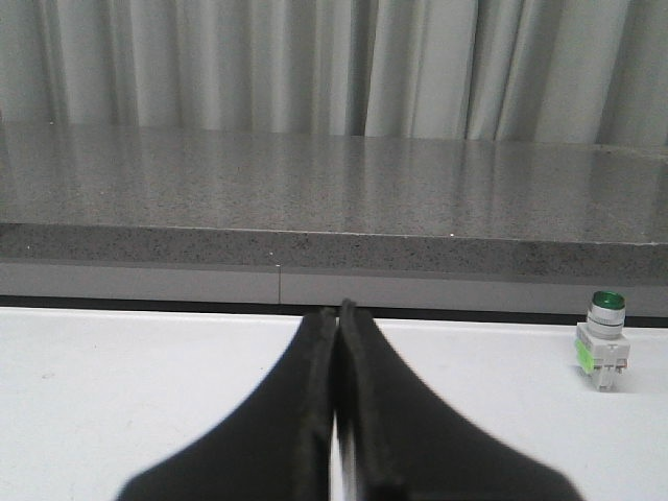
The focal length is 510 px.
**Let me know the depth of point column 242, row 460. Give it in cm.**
6.3 cm.

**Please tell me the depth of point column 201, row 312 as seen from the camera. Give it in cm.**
55.8 cm.

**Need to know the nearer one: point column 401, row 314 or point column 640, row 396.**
Point column 640, row 396.

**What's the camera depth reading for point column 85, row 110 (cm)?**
111.1 cm.

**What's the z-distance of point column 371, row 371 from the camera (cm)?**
9.0 cm.

